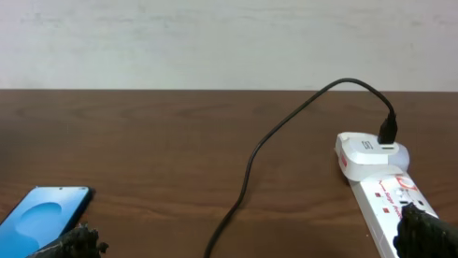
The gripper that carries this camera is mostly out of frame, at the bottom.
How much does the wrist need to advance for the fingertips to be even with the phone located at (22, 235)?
16.0 cm.
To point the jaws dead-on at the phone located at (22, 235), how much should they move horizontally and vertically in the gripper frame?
21.4 cm left, 14.6 cm down.
